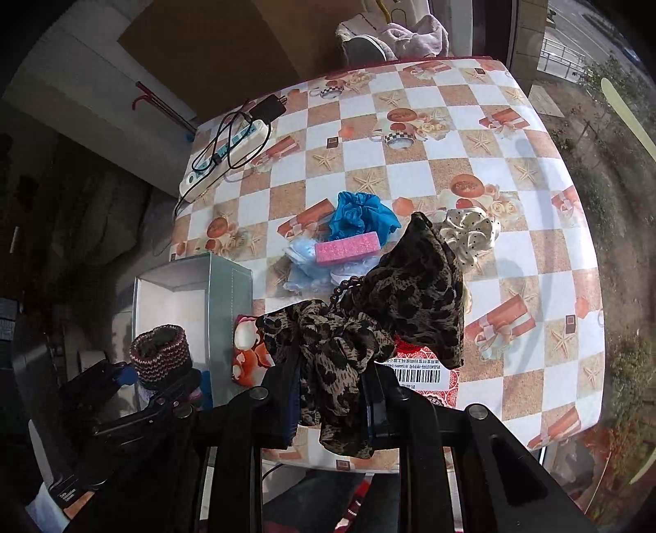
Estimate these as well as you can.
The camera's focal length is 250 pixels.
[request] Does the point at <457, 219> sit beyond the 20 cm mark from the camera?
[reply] Yes.
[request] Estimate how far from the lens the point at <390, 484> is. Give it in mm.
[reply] 357 mm.
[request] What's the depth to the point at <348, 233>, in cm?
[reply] 31.5 cm.
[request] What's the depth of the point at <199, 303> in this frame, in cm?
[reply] 41.0 cm.
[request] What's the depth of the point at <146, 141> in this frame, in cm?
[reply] 82.0 cm.
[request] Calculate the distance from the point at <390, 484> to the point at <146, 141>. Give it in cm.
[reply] 150.0 cm.
